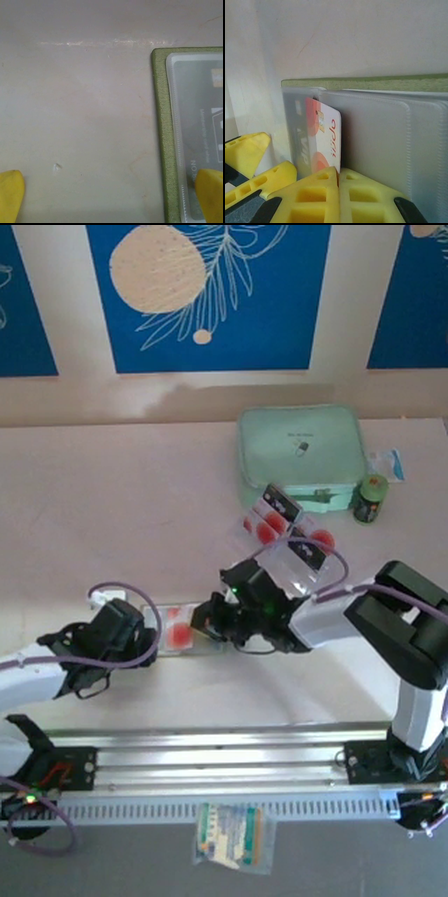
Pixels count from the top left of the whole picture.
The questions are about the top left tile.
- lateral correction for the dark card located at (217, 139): Right.
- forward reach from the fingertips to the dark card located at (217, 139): 1.9 centimeters.
